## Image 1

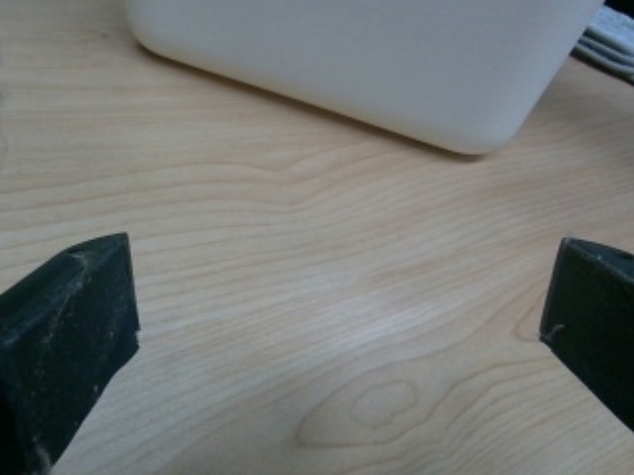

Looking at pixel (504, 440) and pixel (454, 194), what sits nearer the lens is pixel (504, 440).
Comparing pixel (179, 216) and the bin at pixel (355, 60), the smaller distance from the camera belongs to pixel (179, 216).
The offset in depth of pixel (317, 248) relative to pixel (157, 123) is -0.037 m.
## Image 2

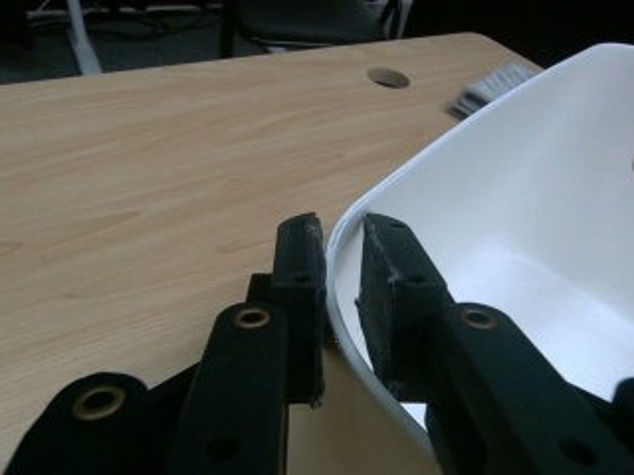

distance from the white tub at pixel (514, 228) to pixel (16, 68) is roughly 1.759 m
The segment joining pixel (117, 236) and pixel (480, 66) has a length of 0.499 m.
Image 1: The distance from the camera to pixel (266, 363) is 0.140 m.
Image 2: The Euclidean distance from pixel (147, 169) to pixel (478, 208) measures 0.233 m.
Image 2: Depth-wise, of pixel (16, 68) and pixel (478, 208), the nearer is pixel (478, 208).
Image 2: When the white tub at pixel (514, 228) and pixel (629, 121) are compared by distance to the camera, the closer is pixel (629, 121).
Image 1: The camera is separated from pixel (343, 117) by 0.261 m.
